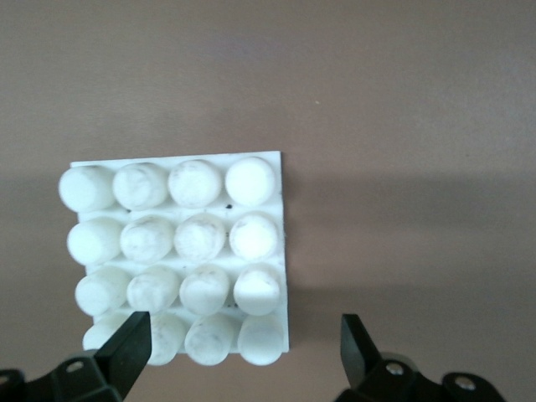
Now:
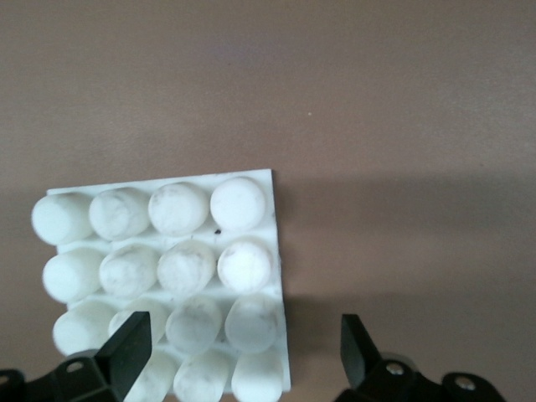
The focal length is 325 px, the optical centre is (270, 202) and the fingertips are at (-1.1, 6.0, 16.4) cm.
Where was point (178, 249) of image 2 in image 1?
[195, 220]
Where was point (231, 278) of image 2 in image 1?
[241, 247]
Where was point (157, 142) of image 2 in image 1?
[176, 122]
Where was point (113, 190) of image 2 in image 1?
[135, 164]
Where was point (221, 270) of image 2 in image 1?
[233, 240]
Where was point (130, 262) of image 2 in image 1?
[149, 230]
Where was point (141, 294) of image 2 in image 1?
[157, 260]
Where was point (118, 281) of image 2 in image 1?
[138, 247]
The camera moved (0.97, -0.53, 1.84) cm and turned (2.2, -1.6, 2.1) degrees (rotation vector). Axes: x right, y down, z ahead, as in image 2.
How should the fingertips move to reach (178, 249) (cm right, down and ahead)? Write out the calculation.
Match in image 1: (195, 220)
Lens distortion: small
Without the rotation = (195, 220) rotated by (-2.2, 1.6, -2.1) degrees = (205, 235)
Shift in x = 205 − 178 = 27 px
Pixels from centre = 205 − 270 = -65 px
Depth = (focal length × move right − pixels from centre × move ahead) / shift = (325 × 0.97 − (-65) × 1.84) / 27 = (315.25 − (-119.6)) / 27 = 434.85 / 27 = 16.1 cm
Right of the camera = (x − centre x) × depth / focal length = (178 − 270) × 16.1 / 325 = -4.6 cm
Down from the camera = (y − centre y) × depth / focal length = (249 − 202) × 16.1 / 325 = 2.3 cm
From the fingertips = (right, down, depth) − fingertips = (-4.6, 2.3, 16.1) − (-1.1, 6.0, 16.4) = (-3.5, -3.7, -0.3) cm
Is that point where the fingertips would close? no
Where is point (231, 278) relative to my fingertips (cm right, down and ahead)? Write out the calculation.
Match in image 1: (241, 247)
Lens distortion: small
Without the rotation = (241, 247) rotated by (-2.2, 1.6, -2.1) degrees = (252, 261)
Shift in x = 252 − 231 = 21 px
Pixels from centre = 252 − 270 = -18 px
Depth = (focal length × move right − pixels from centre × move ahead) / shift = (325 × 0.97 − (-18) × 1.84) / 21 = (315.25 − (-33.12)) / 21 = 348.37 / 21 = 16.6 cm
Right of the camera = (x − centre x) × depth / focal length = (231 − 270) × 16.6 / 325 = -2.0 cm
Down from the camera = (y − centre y) × depth / focal length = (278 − 202) × 16.6 / 325 = 3.9 cm
From the fingertips = (right, down, depth) − fingertips = (-2.0, 3.9, 16.6) − (-1.1, 6.0, 16.4) = (-0.9, -2.1, 0.2) cm
Is that point where the fingertips would close? no
